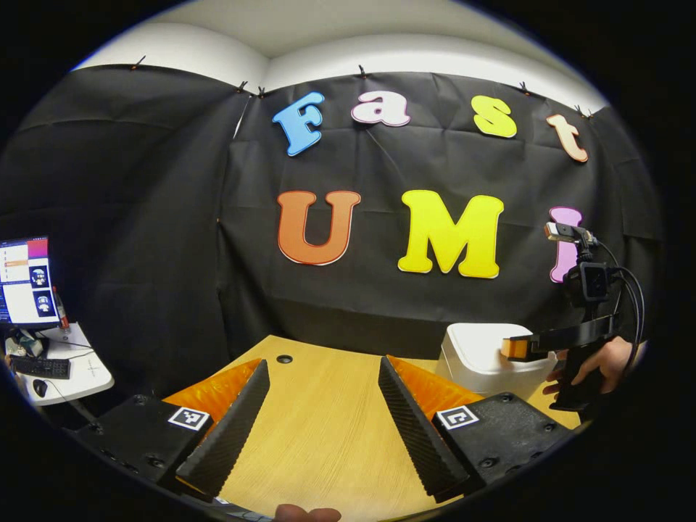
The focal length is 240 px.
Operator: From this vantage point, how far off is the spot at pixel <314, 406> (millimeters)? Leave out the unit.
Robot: 422
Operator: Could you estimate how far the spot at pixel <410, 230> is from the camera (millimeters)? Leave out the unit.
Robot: 757
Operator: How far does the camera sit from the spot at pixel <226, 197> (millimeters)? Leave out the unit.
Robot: 821
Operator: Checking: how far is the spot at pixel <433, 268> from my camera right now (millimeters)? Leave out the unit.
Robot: 740
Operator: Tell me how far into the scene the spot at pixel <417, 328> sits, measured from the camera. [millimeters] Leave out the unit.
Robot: 752
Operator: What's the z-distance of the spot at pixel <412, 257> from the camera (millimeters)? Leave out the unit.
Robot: 756
